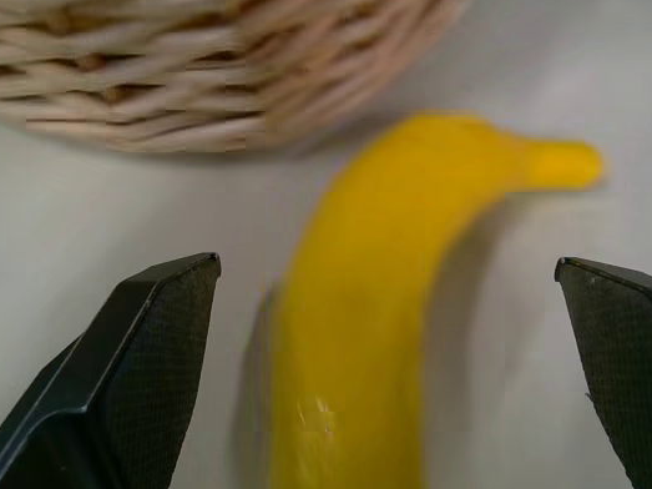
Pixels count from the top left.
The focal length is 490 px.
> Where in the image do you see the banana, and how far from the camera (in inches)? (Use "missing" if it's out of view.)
(x=377, y=327), 3.7 inches
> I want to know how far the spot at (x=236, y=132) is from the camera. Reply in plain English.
Roughly 5.0 inches from the viewpoint.
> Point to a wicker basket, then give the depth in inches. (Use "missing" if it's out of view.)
(x=196, y=53), 4.1 inches
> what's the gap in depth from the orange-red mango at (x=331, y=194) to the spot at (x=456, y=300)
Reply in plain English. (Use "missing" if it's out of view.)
missing
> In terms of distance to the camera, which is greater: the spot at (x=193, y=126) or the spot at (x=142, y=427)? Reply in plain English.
The spot at (x=193, y=126), I'd say.
